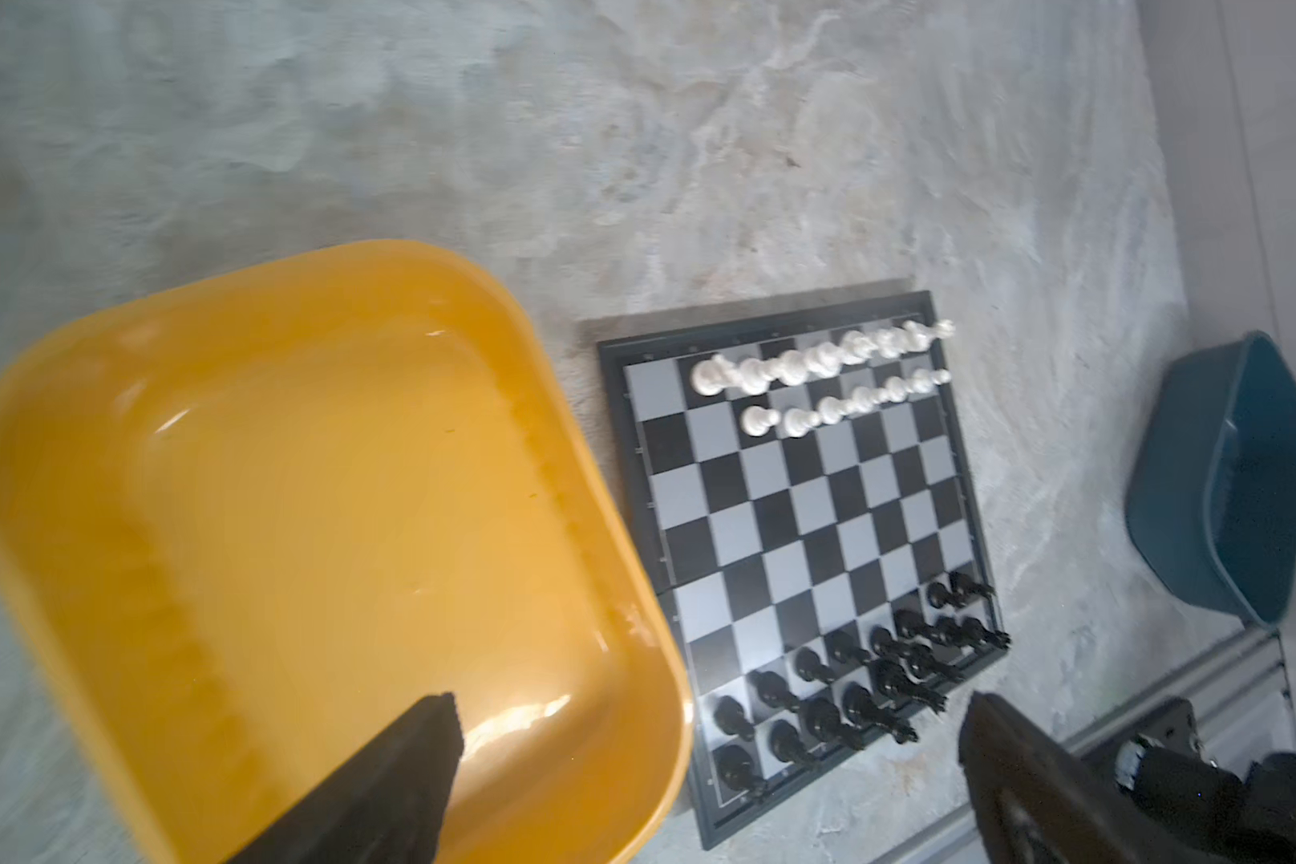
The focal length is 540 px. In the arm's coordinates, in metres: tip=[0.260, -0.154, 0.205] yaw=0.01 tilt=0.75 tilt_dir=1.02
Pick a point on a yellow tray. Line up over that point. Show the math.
Yellow tray: at (296, 525)
Going straight down, the gripper lands at: (527, 582)
Error right in the image: about -0.096 m
Error up in the image: about 0.028 m
Image right, in the arm's axes = (cos(yaw), sin(yaw)) = (cos(0.01), sin(0.01)) = (1.000, 0.010)
Image up, in the arm's axes = (-sin(yaw), cos(yaw)) = (-0.010, 1.000)
Move = error right * image right + error up * image up = -0.096 * (1.000, 0.010) + 0.028 * (-0.010, 1.000) = (-0.096, 0.027) m
Target = tip + move = (0.260, -0.154) + (-0.096, 0.027) = (0.164, -0.127) m
Distance to move = sqrt((-0.096)^2 + 0.027^2) = 0.100 m
Lined up to begin with (within 0.02 m)? 0.100 >= 0.02, so no
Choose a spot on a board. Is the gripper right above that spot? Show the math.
Board: at (793, 537)
Going straight down, the gripper lands at: (527, 582)
Error right in the image: about 0.146 m
Error up in the image: about 0.017 m
Image right, in the arm's axes = (cos(yaw), sin(yaw)) = (cos(0.01), sin(0.01)) = (1.000, 0.010)
Image up, in the arm's axes = (-sin(yaw), cos(yaw)) = (-0.010, 1.000)
Move = error right * image right + error up * image up = 0.146 * (1.000, 0.010) + 0.017 * (-0.010, 1.000) = (0.146, 0.018) m
Target = tip + move = (0.260, -0.154) + (0.146, 0.018) = (0.406, -0.136) m
Distance to move = sqrt(0.146^2 + 0.018^2) = 0.147 m
Lined up (within 0.02 m)? 0.147 >= 0.02, so no
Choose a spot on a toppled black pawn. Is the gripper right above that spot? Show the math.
Toppled black pawn: at (825, 725)
Going straight down, the gripper lands at: (527, 582)
Error right in the image: about 0.160 m
Error up in the image: about -0.080 m
Image right, in the arm's axes = (cos(yaw), sin(yaw)) = (cos(0.01), sin(0.01)) = (1.000, 0.010)
Image up, in the arm's axes = (-sin(yaw), cos(yaw)) = (-0.010, 1.000)
Move = error right * image right + error up * image up = 0.160 * (1.000, 0.010) + (-0.080) * (-0.010, 1.000) = (0.161, -0.078) m
Target = tip + move = (0.260, -0.154) + (0.161, -0.078) = (0.421, -0.232) m
Distance to move = sqrt(0.161^2 + (-0.078)^2) = 0.179 m
Lined up (within 0.02 m)? 0.179 >= 0.02, so no
